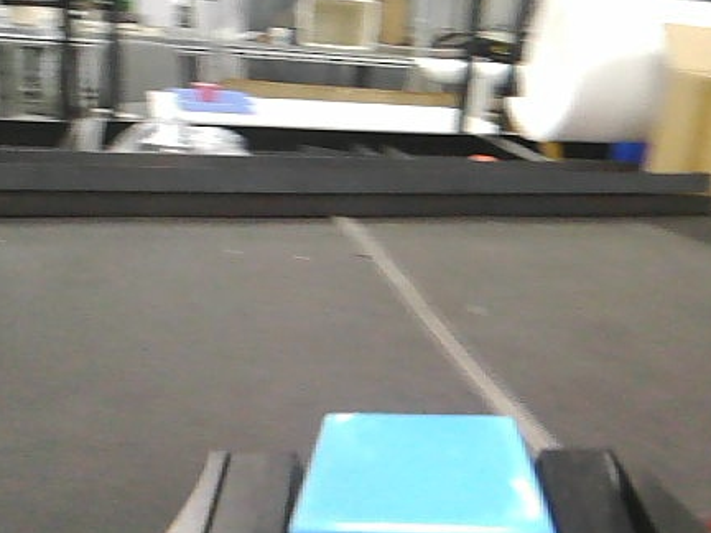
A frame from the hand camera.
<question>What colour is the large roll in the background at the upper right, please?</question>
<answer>White</answer>
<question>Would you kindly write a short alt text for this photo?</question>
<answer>A robot gripper holds a smooth block above a dark surface, with a cluttered workspace blurred in the background.</answer>
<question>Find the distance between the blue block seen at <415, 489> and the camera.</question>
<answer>9.9 cm.</answer>
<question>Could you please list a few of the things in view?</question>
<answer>Gripper fingers, block, dark surface, large roll, shelving</answer>
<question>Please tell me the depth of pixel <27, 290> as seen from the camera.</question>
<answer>96.3 cm.</answer>
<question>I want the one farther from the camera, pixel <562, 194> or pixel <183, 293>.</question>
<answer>Pixel <562, 194>.</answer>
